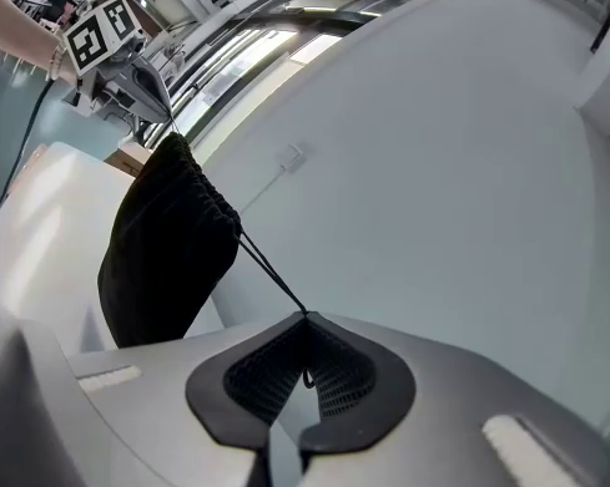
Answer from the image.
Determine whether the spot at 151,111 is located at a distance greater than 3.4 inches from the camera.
yes
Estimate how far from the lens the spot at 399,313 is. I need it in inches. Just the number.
18.8
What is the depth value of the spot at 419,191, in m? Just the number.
0.493
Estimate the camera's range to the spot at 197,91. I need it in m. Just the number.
1.724
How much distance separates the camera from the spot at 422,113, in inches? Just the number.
19.8
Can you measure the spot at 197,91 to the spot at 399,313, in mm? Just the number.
2932
